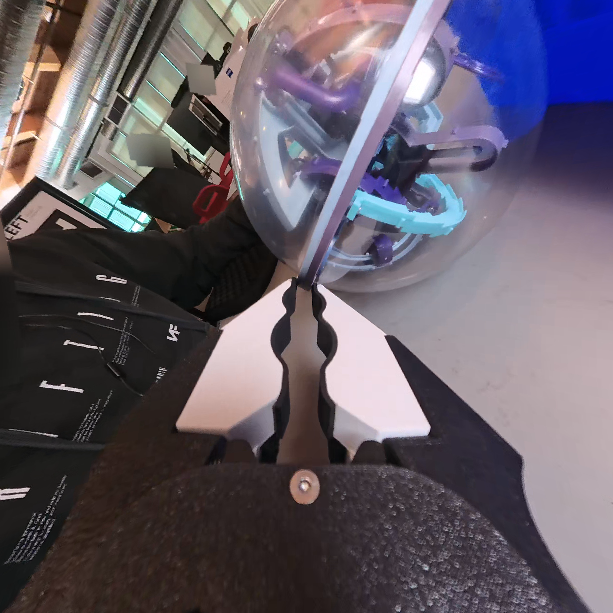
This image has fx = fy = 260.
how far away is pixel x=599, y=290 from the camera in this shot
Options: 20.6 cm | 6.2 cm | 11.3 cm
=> 11.3 cm
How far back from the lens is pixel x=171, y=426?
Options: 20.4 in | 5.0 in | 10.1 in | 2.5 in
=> 2.5 in
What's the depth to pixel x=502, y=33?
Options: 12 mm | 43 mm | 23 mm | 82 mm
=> 82 mm
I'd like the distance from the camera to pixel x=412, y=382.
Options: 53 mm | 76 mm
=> 76 mm
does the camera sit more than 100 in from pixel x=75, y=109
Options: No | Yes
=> Yes
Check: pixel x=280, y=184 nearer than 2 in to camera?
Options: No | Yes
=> No
